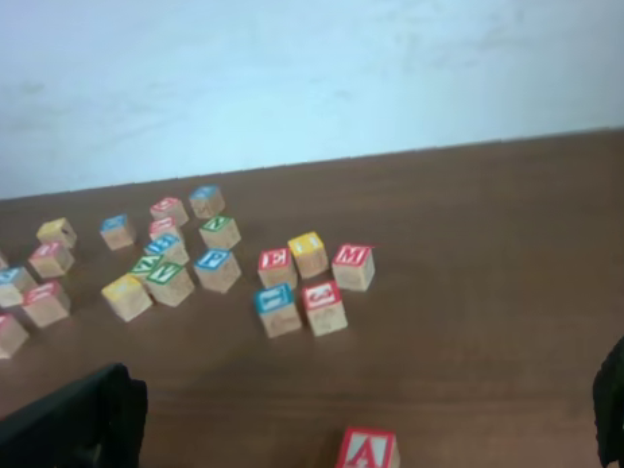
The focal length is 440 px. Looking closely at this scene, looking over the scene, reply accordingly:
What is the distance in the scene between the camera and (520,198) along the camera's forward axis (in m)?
0.476

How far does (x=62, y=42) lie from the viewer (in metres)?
0.623

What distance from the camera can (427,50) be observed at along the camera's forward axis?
54.7cm

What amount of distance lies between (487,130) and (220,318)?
0.437 m

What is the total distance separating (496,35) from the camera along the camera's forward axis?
0.522 meters

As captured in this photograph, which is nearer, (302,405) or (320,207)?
(302,405)

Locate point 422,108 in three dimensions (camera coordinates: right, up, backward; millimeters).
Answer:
(154, 174, -593)

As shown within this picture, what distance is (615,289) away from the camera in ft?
1.126

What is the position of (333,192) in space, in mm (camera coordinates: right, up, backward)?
(30, 55, -580)

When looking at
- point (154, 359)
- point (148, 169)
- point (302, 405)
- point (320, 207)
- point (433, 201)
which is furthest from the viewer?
point (148, 169)

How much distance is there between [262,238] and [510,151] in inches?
13.71

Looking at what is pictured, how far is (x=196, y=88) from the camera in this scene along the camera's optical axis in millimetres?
630

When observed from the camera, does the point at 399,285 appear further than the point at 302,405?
Yes

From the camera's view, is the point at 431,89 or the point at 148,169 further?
the point at 148,169

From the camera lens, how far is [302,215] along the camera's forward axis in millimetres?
547

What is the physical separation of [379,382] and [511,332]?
0.112 m

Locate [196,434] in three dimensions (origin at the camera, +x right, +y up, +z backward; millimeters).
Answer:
(-84, -146, -326)

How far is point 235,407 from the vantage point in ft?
1.109

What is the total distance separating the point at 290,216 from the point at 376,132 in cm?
18.8

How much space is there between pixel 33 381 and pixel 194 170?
388mm

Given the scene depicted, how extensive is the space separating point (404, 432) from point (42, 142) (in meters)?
0.717

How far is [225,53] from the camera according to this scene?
0.594 meters

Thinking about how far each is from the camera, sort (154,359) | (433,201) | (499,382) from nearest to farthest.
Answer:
(499,382) < (154,359) < (433,201)
